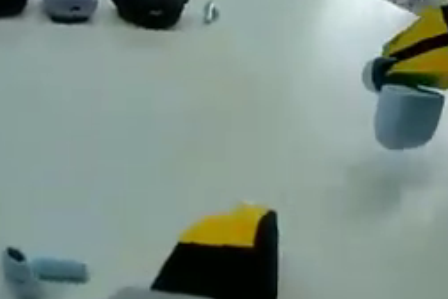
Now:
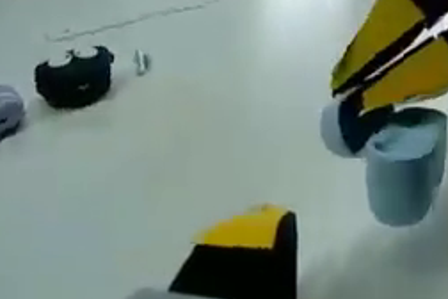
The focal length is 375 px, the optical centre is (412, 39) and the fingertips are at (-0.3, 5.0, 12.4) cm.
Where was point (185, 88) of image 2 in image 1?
[242, 52]
